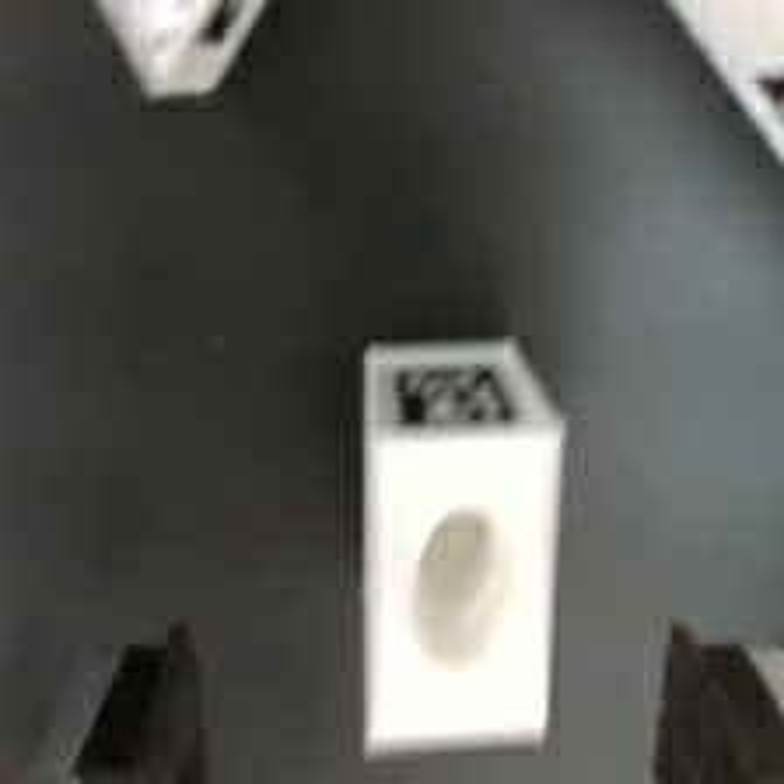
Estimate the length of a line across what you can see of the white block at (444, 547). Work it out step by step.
Real span ≈ 3.1 cm
Opposite edges: (365, 547), (554, 547)
Apparent span = 554 − 365 = 189 px
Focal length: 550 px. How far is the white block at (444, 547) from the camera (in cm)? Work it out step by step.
Depth = focal length × real span ÷ apparent span = 550 × 3.1 ÷ 189 = 9.0 cm
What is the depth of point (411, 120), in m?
0.109
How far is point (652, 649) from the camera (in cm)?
13.1
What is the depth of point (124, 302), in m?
0.110
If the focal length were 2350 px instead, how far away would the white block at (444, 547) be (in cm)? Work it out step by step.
Depth = focal length × real span ÷ apparent span = 2350 × 3.1 ÷ 189 = 38.5 cm
